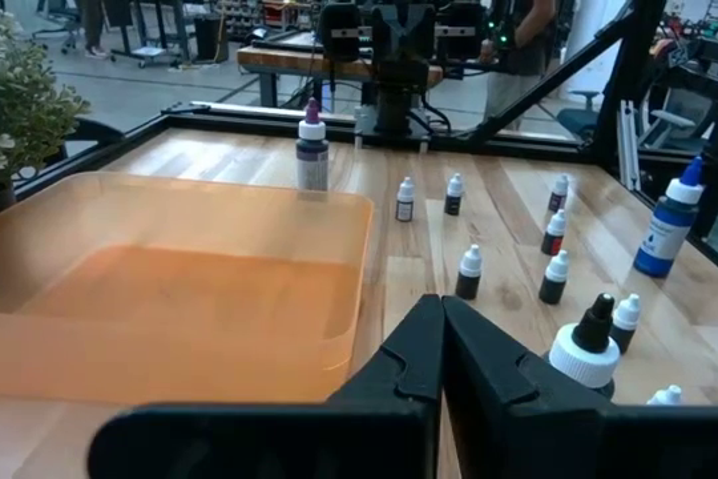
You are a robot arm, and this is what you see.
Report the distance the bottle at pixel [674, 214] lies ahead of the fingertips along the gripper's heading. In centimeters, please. 29.5 centimeters.
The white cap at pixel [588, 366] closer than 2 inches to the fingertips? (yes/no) No.
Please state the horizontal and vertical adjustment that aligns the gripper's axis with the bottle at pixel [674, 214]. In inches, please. 9.6 inches right, then 2.3 inches down.
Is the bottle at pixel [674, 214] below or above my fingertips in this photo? Above.
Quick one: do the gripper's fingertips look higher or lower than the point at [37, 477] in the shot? Higher.
